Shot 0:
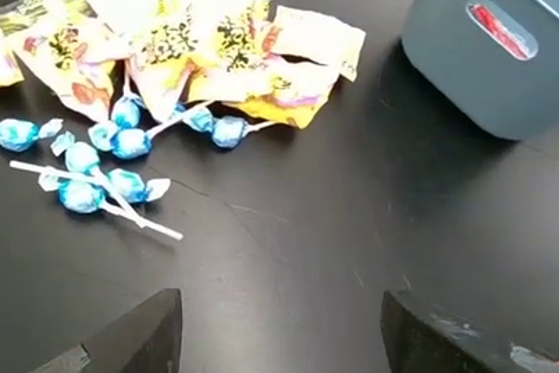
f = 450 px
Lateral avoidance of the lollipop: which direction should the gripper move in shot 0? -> right
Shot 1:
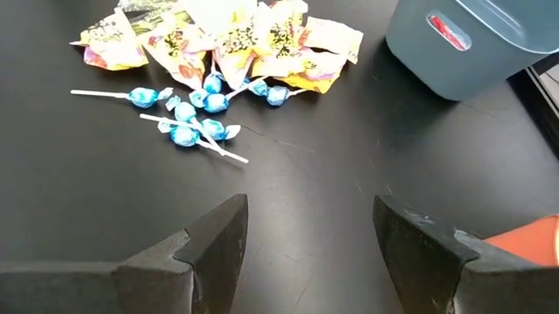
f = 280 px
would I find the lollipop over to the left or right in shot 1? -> left
